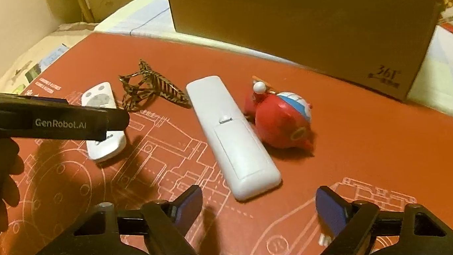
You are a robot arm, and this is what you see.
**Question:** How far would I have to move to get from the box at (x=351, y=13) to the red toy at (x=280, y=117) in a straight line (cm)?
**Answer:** 12.8 cm.

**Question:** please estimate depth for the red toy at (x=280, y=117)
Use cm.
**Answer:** 17.6 cm.

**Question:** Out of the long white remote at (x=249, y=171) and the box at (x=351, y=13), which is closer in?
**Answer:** The long white remote.

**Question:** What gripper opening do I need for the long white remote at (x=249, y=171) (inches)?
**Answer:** 1.4 in.

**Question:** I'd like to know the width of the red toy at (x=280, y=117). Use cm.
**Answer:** 4.3 cm.

